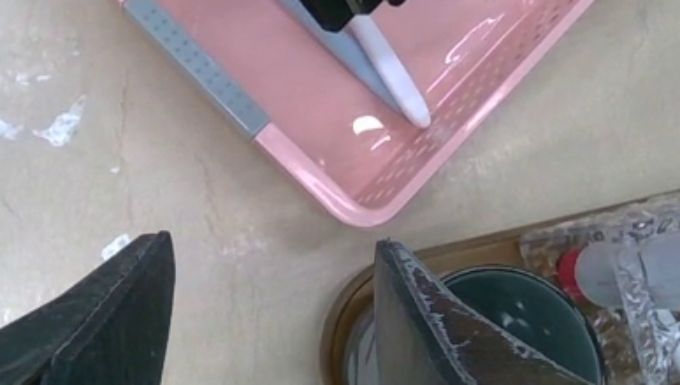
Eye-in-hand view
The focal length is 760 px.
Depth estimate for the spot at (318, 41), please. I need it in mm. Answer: 407 millimeters
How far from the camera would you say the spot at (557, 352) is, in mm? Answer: 316 millimeters
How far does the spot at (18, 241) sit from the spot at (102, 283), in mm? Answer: 282 millimeters
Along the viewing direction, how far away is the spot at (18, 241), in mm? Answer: 368 millimeters
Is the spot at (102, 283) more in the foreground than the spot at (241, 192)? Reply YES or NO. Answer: YES
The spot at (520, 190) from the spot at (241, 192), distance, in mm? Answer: 156 millimeters
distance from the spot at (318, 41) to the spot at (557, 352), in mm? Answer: 198 millimeters
